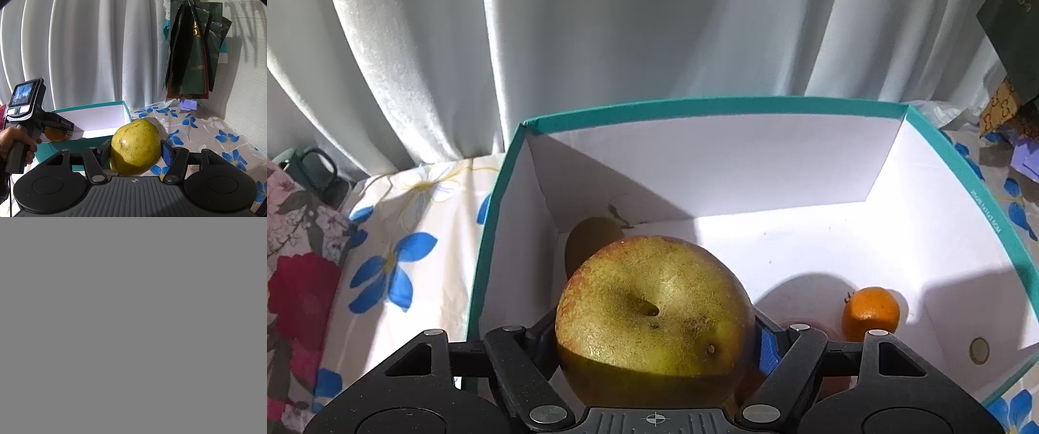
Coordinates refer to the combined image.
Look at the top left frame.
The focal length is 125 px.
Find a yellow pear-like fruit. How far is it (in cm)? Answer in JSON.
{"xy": [136, 148], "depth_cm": 10.5}
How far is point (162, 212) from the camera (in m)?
0.035
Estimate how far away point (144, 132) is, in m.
0.112
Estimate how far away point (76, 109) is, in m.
0.422
